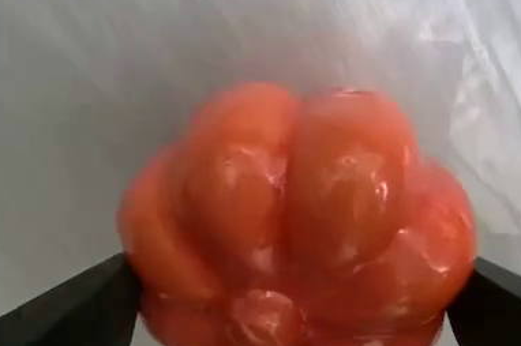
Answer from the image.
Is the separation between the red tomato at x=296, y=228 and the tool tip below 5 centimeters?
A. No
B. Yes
B
